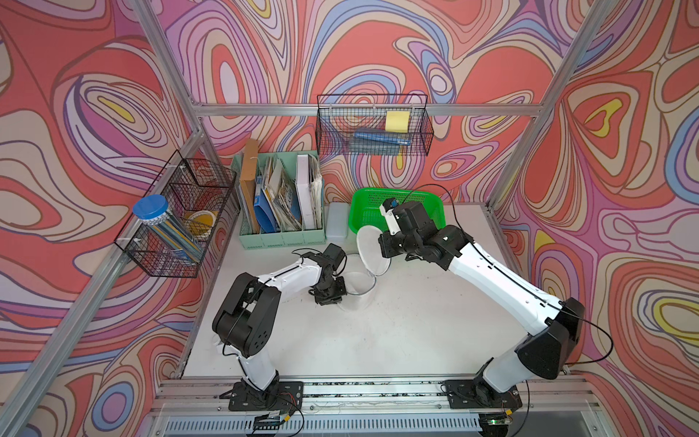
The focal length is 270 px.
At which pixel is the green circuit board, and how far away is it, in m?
(271, 421), 0.727 m
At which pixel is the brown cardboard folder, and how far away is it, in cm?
(249, 155), 90.8 cm
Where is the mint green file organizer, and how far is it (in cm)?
(290, 196), 104.5 cm
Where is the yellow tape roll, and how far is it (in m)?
(201, 224), 0.714 m
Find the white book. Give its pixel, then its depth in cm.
(308, 180), 94.0 cm
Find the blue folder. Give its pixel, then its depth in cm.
(267, 220), 97.3 cm
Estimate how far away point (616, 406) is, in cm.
68.4
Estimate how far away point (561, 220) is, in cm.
84.6
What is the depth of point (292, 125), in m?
0.976
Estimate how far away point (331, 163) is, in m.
1.107
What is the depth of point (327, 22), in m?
0.752
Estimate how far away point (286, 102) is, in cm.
91.3
